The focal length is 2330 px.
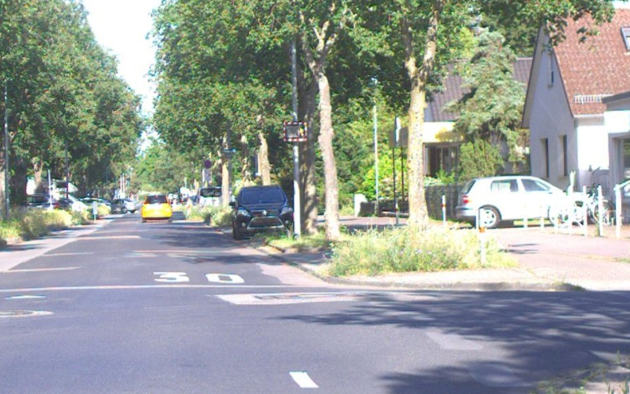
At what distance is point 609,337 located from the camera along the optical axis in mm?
19767

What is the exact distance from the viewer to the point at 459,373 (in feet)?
55.5

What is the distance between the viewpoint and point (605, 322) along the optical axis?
21.0m

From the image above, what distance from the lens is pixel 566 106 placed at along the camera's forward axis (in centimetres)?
7430

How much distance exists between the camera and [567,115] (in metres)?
74.1

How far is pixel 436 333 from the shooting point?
64.7ft

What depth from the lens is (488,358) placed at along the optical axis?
59.0 ft

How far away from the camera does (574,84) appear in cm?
7216

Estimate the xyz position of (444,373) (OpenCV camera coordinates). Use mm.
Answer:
(931, 1266, 16885)

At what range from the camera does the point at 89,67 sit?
258ft

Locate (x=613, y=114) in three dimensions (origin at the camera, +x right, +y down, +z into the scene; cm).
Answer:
(866, -238, 6836)
